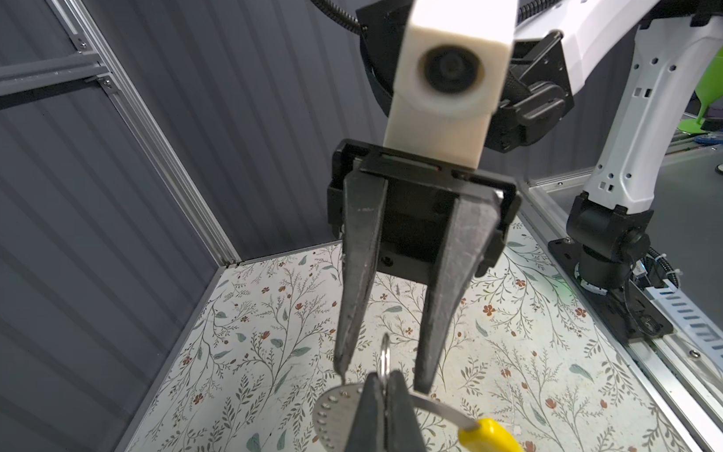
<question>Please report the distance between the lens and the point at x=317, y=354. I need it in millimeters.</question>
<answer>502 mm or so.</answer>
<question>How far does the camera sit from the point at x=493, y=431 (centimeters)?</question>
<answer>11.8 cm or so.</answer>
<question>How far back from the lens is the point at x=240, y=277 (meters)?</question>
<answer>Its depth is about 0.726 m.</answer>
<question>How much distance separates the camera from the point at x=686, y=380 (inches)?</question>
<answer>It's about 12.9 in away.</answer>
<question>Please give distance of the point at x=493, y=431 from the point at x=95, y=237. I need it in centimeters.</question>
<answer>roughly 64.4 cm</answer>
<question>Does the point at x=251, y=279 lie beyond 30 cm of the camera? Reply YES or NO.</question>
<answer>YES</answer>
